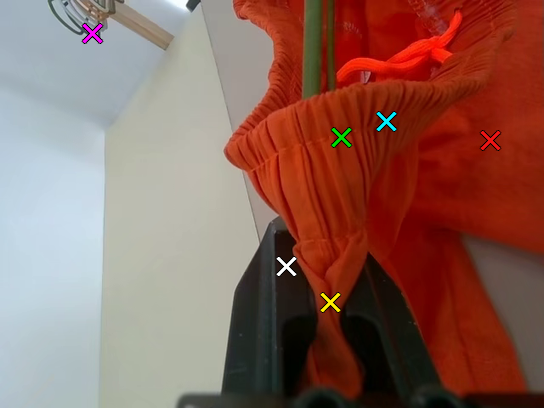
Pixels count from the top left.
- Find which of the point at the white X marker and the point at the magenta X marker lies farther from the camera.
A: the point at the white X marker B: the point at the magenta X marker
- B
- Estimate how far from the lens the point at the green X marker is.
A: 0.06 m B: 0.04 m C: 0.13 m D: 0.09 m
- A
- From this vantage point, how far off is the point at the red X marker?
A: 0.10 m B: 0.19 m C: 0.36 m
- B
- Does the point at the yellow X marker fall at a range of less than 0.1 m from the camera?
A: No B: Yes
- B
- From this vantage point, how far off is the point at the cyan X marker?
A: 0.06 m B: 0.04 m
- A
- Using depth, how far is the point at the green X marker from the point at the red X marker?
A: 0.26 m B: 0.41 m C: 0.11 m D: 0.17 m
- D
